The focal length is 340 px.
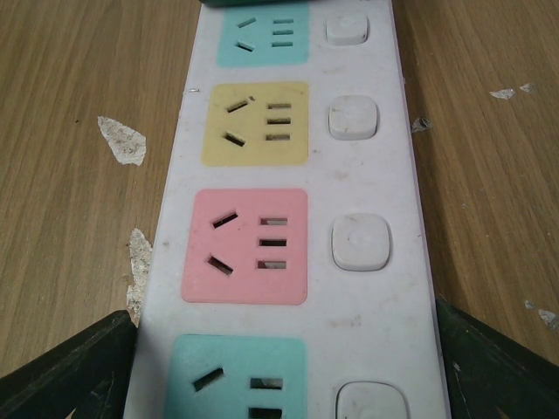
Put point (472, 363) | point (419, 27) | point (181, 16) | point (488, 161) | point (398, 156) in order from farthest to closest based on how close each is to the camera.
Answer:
point (181, 16) > point (419, 27) > point (488, 161) > point (398, 156) > point (472, 363)

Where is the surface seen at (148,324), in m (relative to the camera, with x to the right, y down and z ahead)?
(-0.034, 0.029, 0.088)

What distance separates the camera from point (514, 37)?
0.156 meters

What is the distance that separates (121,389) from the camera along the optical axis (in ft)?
0.271

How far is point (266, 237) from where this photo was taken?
0.095 metres

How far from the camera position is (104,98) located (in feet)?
0.542

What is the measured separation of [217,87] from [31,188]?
0.097 m

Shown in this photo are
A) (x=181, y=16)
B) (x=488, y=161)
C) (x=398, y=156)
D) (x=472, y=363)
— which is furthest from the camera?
(x=181, y=16)

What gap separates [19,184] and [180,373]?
0.404 feet

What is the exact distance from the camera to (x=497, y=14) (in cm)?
16.3

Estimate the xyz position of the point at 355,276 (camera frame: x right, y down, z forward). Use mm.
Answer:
(19, 17, 89)

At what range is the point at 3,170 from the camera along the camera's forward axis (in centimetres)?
15.3

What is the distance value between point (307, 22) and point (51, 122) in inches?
5.03

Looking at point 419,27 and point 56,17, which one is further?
point 56,17

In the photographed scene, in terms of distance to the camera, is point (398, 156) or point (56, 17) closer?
point (398, 156)

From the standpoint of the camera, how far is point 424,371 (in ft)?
0.257

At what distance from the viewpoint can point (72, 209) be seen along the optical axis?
0.462 feet

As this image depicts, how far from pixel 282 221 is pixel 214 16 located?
9.3 centimetres

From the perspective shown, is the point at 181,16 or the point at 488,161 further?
the point at 181,16

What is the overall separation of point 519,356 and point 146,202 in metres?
0.128

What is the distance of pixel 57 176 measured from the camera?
0.487 ft

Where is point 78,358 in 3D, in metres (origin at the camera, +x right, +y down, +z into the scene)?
(-0.041, 0.029, 0.068)

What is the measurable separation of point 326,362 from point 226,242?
0.133 ft
